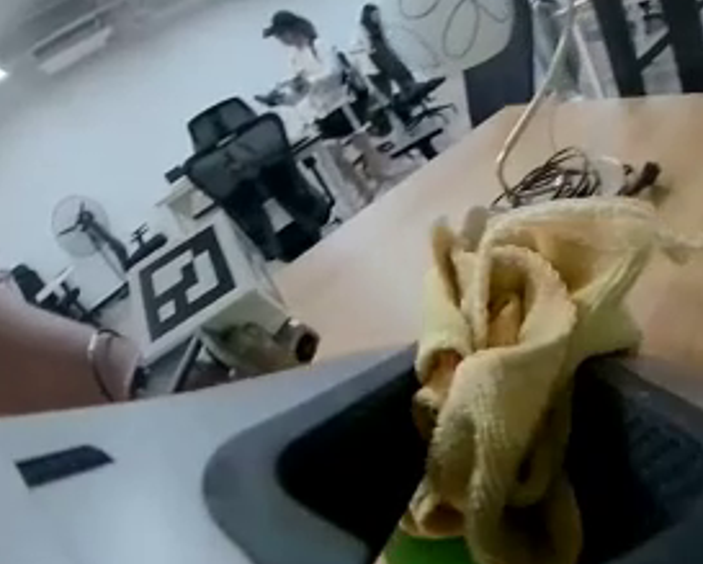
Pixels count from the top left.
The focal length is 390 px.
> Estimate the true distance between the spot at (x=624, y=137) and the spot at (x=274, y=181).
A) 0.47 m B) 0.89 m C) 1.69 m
C)
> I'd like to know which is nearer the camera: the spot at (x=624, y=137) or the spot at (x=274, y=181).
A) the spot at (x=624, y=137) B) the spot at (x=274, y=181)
A)
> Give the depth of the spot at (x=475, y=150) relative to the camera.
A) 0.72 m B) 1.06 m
A)
